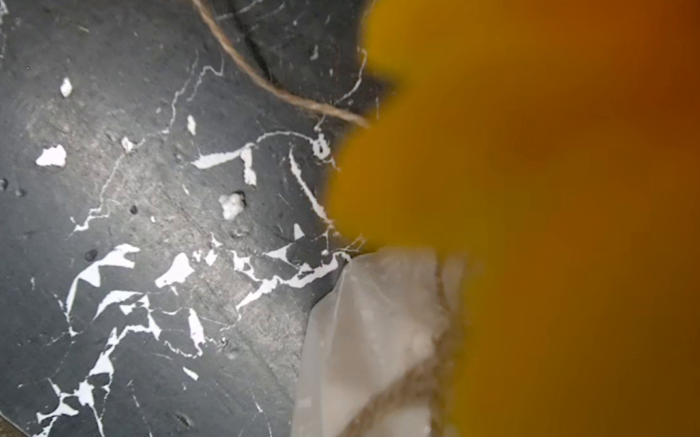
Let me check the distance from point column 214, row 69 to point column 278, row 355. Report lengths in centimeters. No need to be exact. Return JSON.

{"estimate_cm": 9}

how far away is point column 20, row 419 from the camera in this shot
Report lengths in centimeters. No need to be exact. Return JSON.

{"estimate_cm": 15}

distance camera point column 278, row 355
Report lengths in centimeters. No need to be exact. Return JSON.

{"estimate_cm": 15}

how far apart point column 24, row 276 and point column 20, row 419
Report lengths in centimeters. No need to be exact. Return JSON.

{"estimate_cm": 5}

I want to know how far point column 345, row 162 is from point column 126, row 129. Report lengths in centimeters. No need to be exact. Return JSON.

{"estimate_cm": 7}

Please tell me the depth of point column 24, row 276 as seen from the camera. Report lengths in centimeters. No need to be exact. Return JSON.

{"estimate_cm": 14}

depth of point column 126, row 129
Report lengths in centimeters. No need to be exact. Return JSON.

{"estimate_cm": 13}

